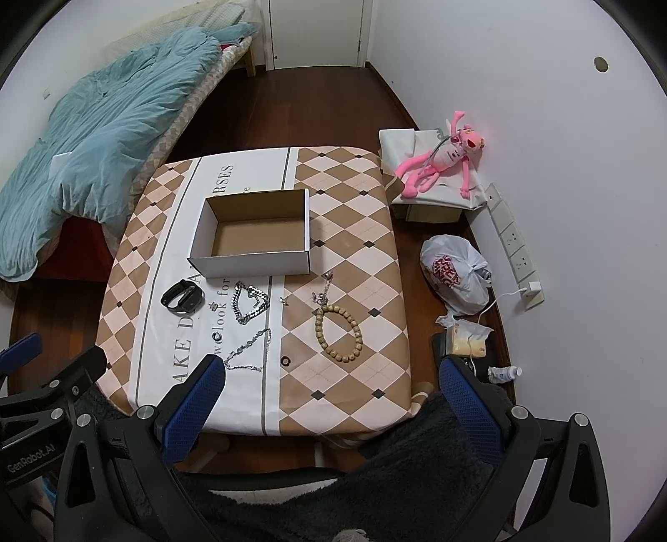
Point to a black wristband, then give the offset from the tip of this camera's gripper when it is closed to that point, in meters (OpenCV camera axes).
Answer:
[182, 297], offset (-0.230, -0.016, 0.220)

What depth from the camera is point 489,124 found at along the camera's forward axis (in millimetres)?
639

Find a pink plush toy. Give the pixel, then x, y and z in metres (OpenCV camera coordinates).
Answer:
(438, 167), at (0.407, -0.445, 0.850)

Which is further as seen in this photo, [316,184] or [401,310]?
[316,184]

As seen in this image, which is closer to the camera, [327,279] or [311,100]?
[327,279]

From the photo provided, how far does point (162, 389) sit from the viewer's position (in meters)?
0.317

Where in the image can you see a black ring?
(286, 361)

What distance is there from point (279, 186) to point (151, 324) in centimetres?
35.8

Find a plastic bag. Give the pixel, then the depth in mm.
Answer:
(457, 275), 713 mm

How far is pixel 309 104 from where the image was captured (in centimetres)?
142.4

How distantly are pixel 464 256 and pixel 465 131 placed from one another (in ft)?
1.501

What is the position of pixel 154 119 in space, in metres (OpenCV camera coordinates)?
(-0.527, -0.489, 0.509)

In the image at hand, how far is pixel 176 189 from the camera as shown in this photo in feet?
1.586

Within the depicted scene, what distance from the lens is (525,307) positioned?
632 mm

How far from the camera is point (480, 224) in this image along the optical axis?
843 mm

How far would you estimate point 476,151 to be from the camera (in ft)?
2.401

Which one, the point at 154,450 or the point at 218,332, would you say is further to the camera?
the point at 218,332

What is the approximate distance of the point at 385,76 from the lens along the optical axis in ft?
4.861

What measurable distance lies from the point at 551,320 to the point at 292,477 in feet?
2.411

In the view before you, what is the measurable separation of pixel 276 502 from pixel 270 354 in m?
0.237

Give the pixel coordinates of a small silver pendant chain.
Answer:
(322,297)

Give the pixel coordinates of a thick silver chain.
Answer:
[249,303]

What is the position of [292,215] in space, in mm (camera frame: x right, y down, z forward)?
(-70, -122, 444)
